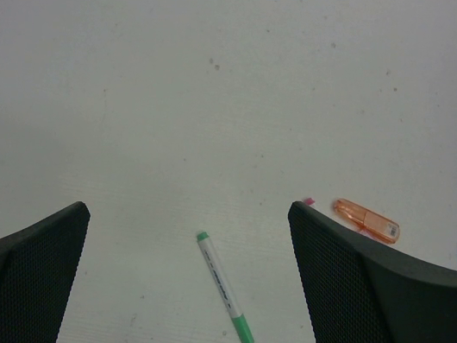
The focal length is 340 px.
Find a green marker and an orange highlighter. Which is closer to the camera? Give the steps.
Green marker: pixel (206, 244), depth ~ 36.0 cm
Orange highlighter: pixel (384, 229), depth ~ 39.6 cm
Depths: 36.0 < 39.6
Closer: green marker
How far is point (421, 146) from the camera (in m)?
0.46
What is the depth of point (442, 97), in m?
0.49
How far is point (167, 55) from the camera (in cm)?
42.0
